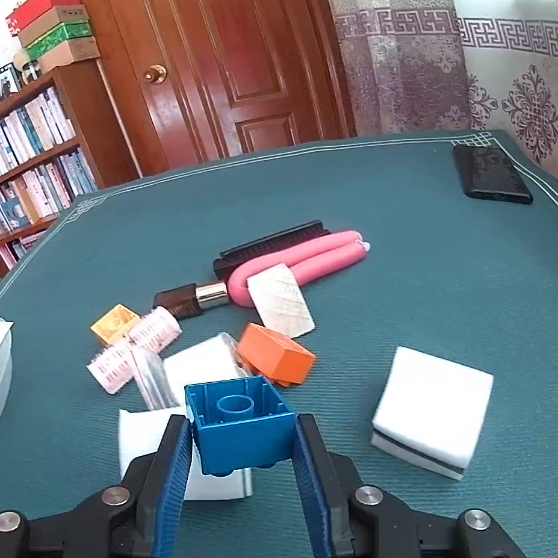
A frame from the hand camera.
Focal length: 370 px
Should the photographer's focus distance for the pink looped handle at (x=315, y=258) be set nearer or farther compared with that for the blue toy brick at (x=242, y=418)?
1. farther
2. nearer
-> 1
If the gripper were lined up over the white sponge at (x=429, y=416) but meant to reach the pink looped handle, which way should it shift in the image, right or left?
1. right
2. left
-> 2
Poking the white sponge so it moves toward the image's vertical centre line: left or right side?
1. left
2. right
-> 2
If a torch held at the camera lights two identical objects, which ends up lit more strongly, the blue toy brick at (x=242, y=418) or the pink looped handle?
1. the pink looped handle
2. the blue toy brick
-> 2
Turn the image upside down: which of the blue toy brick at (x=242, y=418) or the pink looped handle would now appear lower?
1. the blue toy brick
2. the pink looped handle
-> 2
